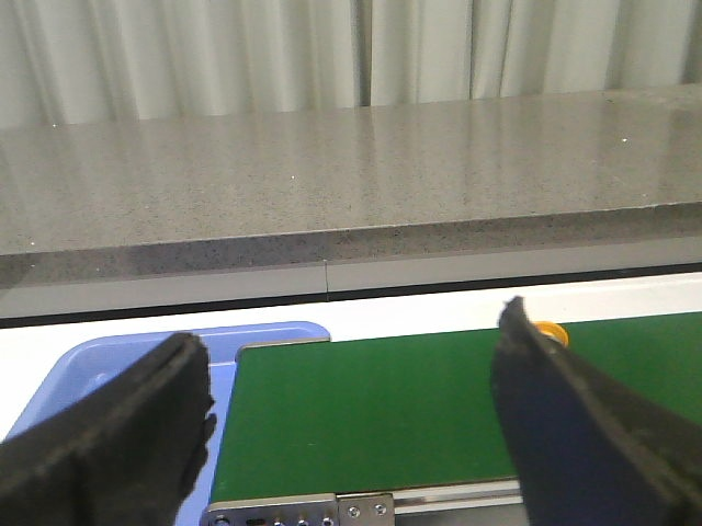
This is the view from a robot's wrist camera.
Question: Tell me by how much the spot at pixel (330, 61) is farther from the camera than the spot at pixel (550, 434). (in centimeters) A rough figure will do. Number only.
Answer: 105

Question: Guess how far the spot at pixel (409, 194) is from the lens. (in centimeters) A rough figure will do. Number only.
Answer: 69

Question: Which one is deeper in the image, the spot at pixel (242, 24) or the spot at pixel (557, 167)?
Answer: spot at pixel (242, 24)

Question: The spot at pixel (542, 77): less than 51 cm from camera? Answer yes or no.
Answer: no

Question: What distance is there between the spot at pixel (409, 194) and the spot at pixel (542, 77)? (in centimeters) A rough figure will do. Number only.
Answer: 71

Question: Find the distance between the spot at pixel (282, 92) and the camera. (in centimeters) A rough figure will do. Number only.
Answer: 114

